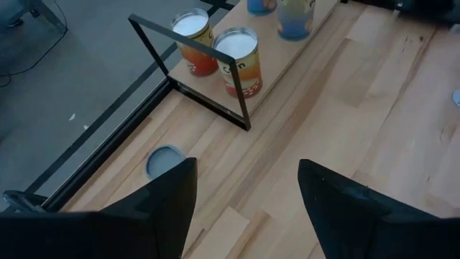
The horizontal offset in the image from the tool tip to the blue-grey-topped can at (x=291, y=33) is 10.6 centimetres right.
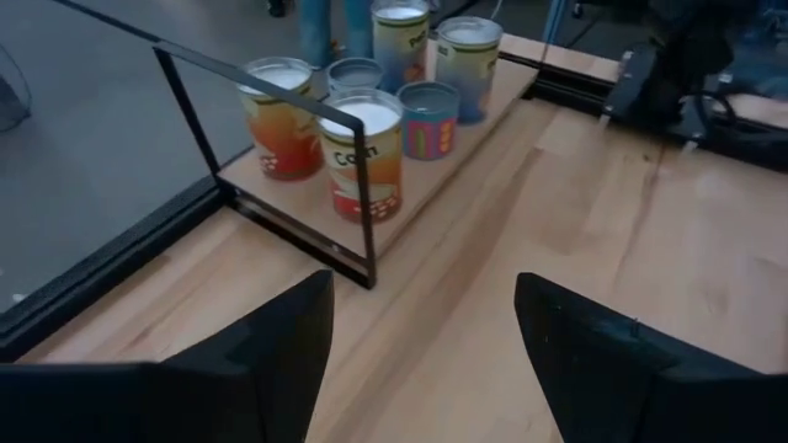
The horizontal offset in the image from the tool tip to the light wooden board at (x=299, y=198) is 10.6 centimetres left.
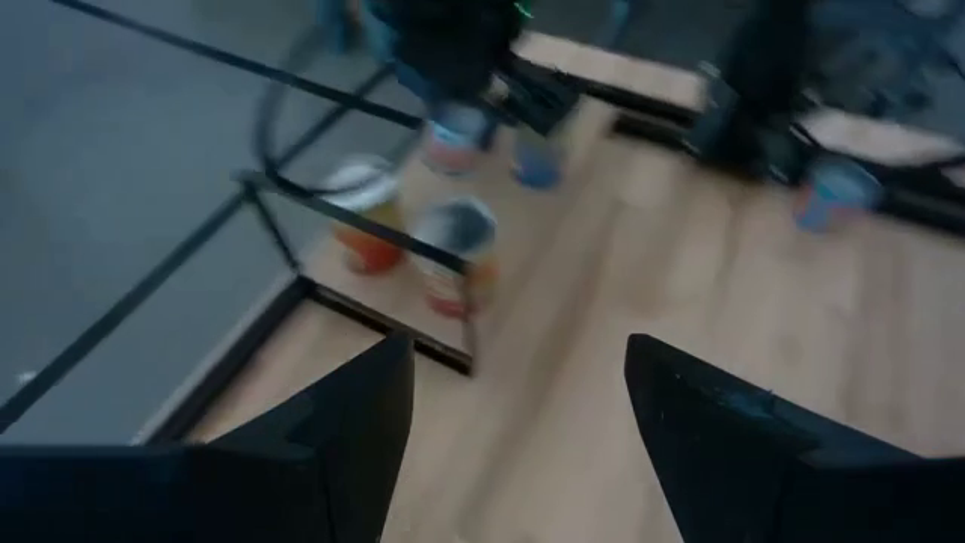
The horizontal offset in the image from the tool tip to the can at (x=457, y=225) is 3.4 centimetres left.
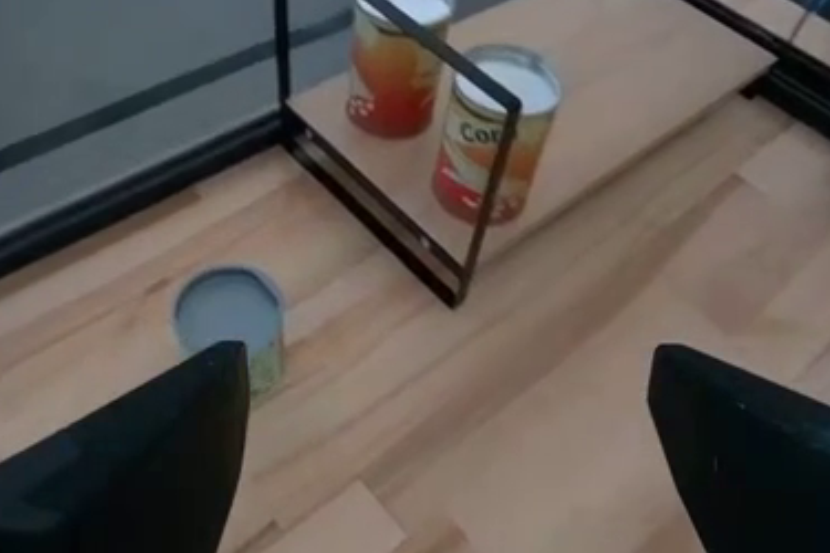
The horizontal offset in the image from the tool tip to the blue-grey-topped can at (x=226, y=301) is 11.1 centimetres left.
